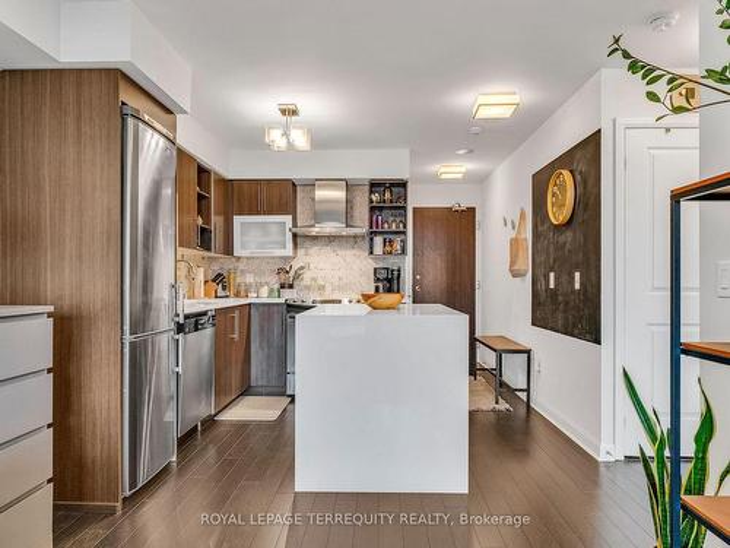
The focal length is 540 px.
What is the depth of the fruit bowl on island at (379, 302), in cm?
333.6
